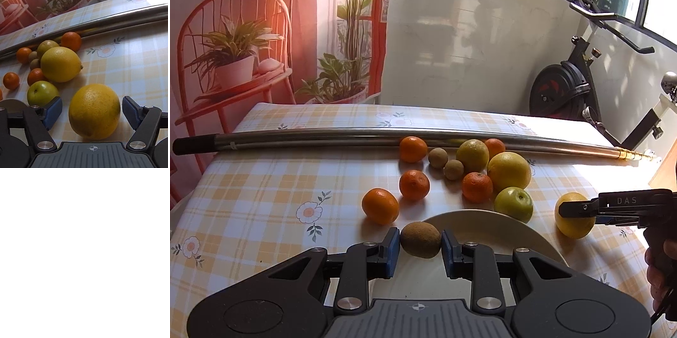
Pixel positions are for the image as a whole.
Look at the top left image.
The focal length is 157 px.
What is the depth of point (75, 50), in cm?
27.6
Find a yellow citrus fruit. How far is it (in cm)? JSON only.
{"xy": [94, 110], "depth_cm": 12.1}
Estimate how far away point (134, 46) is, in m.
0.238
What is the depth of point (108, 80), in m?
0.217
